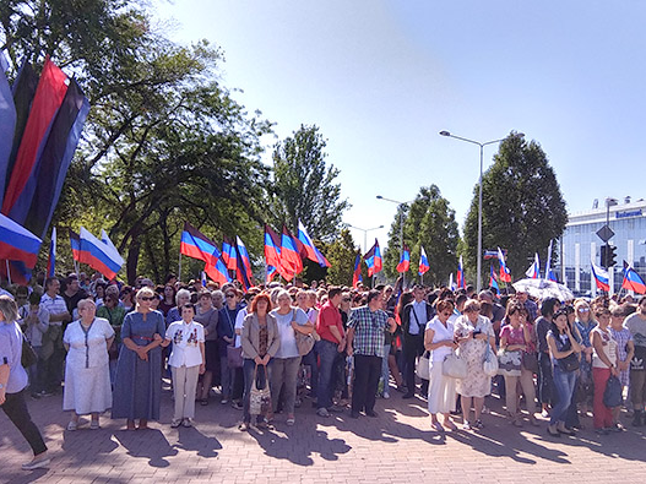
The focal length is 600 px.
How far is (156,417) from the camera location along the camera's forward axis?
26.3 ft

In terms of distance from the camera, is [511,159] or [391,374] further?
[511,159]

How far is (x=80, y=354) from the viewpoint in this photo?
7872 millimetres

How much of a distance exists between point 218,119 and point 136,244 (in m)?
6.97

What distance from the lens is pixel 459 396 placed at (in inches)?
389

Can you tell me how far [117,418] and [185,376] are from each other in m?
1.00

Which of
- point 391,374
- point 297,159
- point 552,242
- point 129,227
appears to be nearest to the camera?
point 391,374

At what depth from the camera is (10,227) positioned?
1079 cm

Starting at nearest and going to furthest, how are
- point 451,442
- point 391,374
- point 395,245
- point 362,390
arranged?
point 451,442, point 362,390, point 391,374, point 395,245

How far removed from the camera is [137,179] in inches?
1067

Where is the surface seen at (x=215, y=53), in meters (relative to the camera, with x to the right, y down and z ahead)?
(-4.76, -8.37, 27.01)

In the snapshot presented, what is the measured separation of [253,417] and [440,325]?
9.39 feet

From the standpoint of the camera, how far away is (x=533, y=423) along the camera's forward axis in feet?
28.0

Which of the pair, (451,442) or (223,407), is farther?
(223,407)

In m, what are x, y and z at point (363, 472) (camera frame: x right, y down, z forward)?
(0.42, 2.41, 6.28)

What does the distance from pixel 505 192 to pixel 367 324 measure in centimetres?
2856

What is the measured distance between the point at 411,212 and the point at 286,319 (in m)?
48.2

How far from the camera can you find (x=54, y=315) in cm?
994

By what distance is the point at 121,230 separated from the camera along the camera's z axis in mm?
27931

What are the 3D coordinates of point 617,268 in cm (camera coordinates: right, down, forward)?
(2923, 268, 5854)

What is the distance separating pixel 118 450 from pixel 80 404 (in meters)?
1.09

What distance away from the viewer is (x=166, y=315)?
36.7ft
